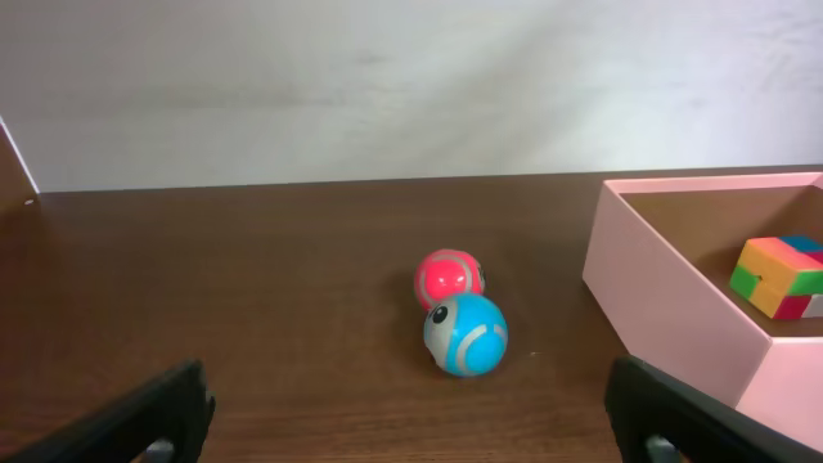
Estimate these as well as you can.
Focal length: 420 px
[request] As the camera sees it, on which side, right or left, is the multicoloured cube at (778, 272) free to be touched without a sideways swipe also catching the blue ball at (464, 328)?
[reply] right
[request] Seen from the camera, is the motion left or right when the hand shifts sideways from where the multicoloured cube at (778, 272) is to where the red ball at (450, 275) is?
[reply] left
